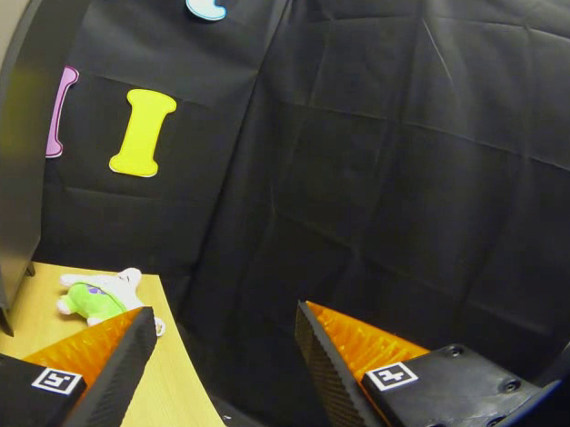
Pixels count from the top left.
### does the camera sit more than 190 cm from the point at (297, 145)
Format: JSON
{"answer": false}

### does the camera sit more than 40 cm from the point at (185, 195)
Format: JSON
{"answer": true}

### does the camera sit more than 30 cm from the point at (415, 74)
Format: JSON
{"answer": true}

